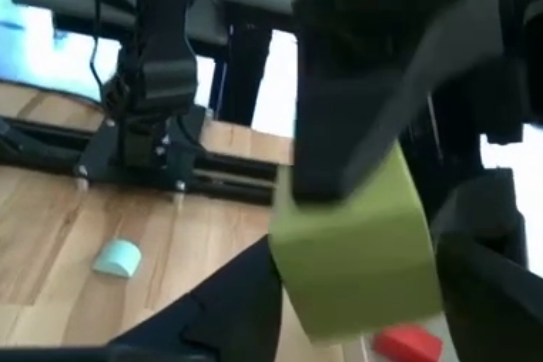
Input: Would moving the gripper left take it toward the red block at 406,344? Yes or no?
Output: no
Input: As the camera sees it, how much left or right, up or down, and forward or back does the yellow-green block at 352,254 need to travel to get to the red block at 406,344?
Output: right 0.073 metres, then down 0.145 metres, then forward 0.336 metres
